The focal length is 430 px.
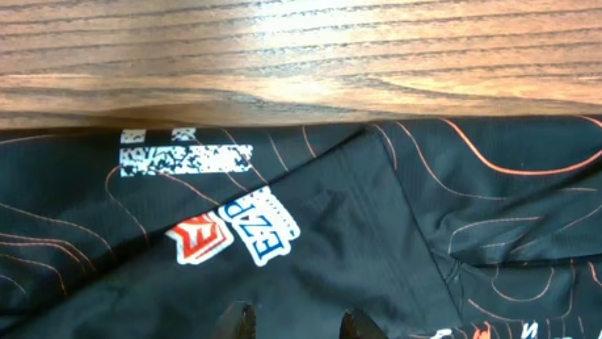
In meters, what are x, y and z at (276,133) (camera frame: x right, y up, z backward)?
(-0.010, 0.015, -0.173)

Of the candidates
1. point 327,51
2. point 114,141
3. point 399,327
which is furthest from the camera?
point 399,327

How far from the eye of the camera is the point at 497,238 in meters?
0.214

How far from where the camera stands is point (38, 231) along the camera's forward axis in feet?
0.553

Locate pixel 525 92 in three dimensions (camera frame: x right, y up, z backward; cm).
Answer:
(11.0, 3.7, -20.7)

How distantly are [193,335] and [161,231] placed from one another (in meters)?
0.050

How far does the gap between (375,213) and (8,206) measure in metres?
0.147

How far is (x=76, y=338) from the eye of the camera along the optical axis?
179 mm

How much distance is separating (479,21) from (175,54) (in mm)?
135

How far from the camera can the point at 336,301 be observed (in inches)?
7.75

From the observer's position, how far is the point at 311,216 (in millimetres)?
183

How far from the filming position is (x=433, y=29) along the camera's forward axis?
0.191 m

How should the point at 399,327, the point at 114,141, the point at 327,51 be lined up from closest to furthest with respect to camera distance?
the point at 114,141 < the point at 327,51 < the point at 399,327

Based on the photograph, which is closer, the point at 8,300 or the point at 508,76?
the point at 8,300

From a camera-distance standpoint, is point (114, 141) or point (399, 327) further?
point (399, 327)

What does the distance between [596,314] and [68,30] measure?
315 mm

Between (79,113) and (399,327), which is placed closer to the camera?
(79,113)

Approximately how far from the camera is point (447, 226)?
202 mm

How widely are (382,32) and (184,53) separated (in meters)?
0.085

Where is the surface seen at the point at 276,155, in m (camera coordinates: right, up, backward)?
(-0.010, 0.006, -0.172)

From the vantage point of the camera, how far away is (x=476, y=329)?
9.51 inches

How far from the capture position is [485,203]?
0.665ft

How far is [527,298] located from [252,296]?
151 mm
